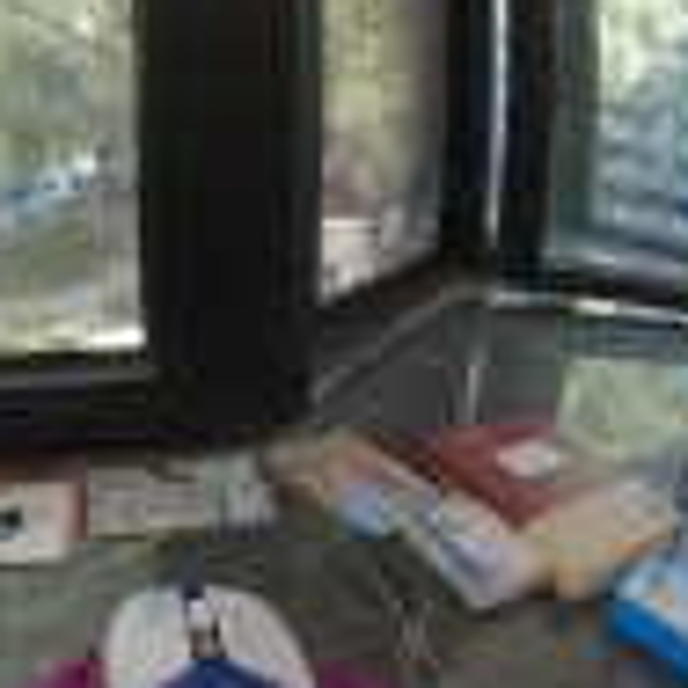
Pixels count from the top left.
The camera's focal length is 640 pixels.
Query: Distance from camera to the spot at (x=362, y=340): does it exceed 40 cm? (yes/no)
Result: yes
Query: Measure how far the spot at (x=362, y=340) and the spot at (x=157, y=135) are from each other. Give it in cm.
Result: My estimate is 42.6 cm.
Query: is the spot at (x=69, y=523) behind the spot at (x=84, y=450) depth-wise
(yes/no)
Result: no
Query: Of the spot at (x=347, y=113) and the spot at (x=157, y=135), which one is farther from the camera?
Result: The spot at (x=347, y=113).
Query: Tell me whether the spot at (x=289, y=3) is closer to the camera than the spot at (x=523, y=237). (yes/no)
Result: yes
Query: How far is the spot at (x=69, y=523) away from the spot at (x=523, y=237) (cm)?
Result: ~97.6 cm
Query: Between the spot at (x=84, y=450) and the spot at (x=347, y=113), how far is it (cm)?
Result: Roughly 49.7 cm in a straight line.
